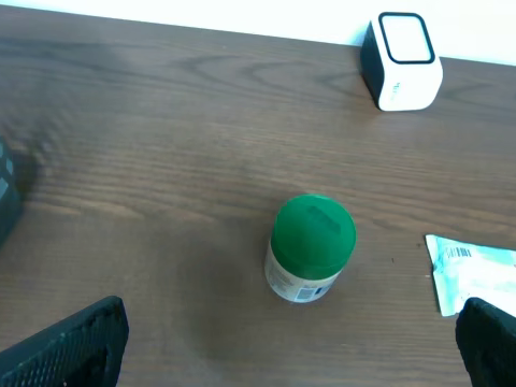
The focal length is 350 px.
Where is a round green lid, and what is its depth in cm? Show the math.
Pixel: (314, 231)
Edges: (294, 274), (331, 199)
Size in the image = √((331 − 294)² + (274 − 199)²) = 84 px
Actual size ≈ 6.8 cm
Distance from the camera = focal length × actual size / size in the image = 350 × 6.8 / 84 = 28.3 cm
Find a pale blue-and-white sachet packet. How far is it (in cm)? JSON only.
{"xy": [496, 274], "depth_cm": 34.4}
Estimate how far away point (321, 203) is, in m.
0.286
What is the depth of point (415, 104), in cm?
49.6
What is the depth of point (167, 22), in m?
0.544
